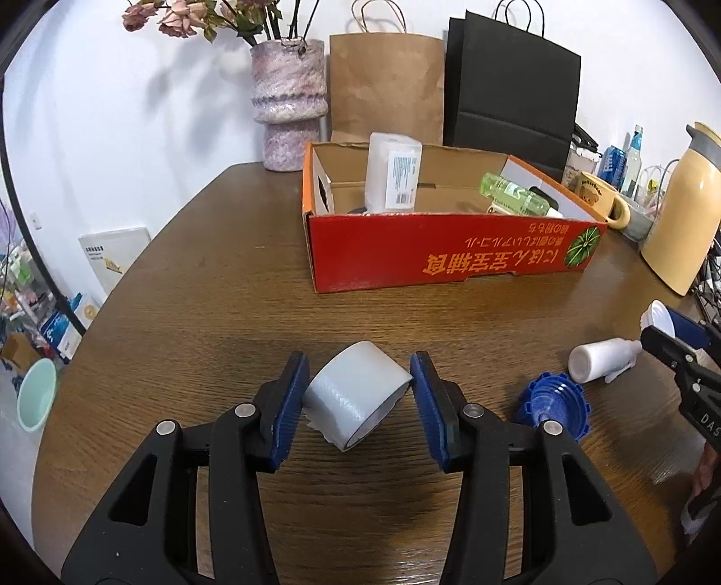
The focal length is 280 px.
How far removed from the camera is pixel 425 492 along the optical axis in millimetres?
109

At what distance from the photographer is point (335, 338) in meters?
0.185

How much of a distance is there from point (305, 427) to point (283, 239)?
0.637ft

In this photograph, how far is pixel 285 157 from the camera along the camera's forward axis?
0.419 meters

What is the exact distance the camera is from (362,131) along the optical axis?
17.18 inches

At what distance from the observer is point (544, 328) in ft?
0.628

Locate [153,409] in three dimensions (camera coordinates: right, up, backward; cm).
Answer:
(-13.3, -8.1, -13.1)

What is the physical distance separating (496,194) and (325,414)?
0.950 feet

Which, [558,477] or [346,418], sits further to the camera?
[346,418]

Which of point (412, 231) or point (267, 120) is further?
point (267, 120)

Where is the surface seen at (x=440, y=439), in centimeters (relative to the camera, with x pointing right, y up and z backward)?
(2.2, -4.2, -6.5)

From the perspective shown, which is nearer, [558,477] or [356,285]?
[558,477]

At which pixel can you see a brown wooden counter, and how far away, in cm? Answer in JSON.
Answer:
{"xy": [202, 279], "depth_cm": 22.6}

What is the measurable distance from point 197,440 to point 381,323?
0.150m

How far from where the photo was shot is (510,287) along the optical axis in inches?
8.98

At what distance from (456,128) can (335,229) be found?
1.150 feet

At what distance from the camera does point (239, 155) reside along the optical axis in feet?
1.679

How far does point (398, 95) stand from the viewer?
38.6cm
